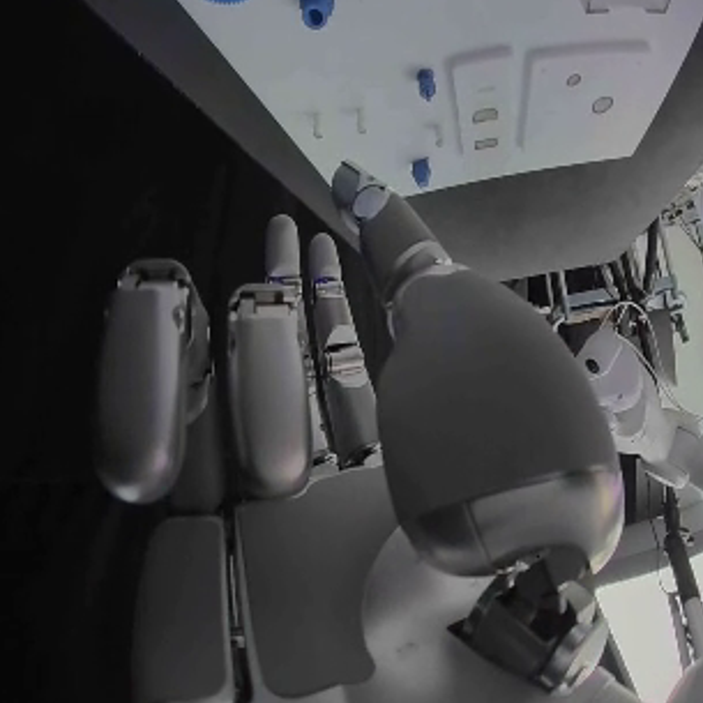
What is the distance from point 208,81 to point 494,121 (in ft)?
0.844

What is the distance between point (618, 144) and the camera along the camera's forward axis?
0.229 metres

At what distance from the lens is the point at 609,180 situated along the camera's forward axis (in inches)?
12.04

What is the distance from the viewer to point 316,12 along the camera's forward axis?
140 mm

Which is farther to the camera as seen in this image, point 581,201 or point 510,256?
point 510,256

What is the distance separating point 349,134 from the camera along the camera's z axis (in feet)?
0.867

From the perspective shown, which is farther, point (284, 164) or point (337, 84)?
point (284, 164)

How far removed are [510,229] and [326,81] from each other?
389mm

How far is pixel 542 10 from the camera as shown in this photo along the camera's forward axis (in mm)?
127

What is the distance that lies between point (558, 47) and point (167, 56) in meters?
0.312

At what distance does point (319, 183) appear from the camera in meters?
0.346

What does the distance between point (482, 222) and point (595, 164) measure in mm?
189

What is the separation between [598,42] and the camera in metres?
0.136

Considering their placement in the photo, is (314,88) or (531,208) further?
(531,208)

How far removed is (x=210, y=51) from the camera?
0.175m

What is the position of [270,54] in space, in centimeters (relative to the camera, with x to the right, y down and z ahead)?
(-6.6, -17.0, 17.9)

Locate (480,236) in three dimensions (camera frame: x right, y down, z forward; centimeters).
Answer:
(22.3, -15.6, 48.4)

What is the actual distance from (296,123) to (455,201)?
0.239 metres

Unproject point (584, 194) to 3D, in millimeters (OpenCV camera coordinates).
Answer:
(344, -176, 346)

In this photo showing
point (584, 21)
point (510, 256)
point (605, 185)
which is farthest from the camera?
point (510, 256)

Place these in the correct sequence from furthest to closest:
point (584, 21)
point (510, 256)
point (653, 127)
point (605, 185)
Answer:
1. point (510, 256)
2. point (605, 185)
3. point (653, 127)
4. point (584, 21)

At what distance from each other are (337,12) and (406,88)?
0.271 ft

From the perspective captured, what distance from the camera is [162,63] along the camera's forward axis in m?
0.178
